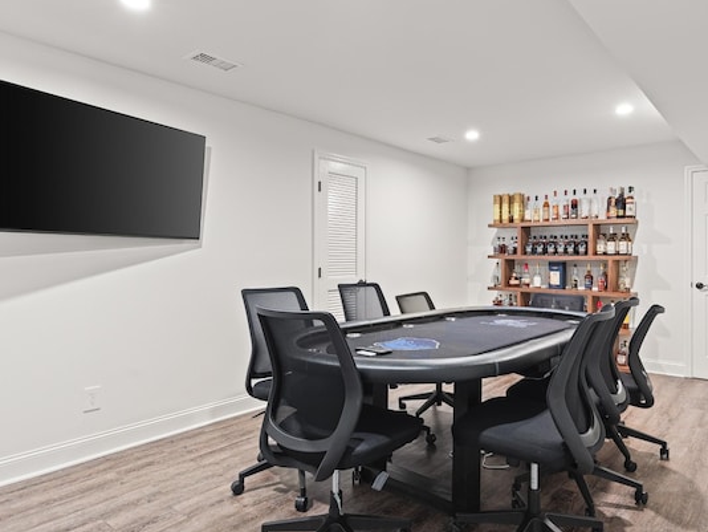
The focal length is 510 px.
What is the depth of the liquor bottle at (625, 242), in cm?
537.5
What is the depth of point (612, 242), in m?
5.434
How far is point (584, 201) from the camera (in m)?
5.723
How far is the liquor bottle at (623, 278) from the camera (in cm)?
552.3
